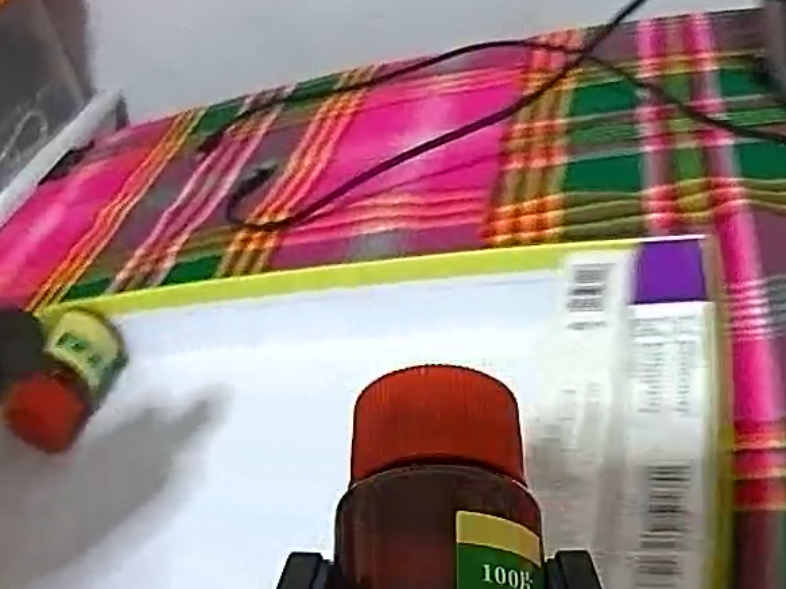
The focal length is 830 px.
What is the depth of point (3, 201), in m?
0.59
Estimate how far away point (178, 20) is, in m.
0.70
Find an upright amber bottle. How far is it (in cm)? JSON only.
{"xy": [437, 580], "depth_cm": 10.4}
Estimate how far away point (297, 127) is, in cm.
48.9
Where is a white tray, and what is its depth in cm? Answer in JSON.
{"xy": [320, 458], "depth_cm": 26.6}
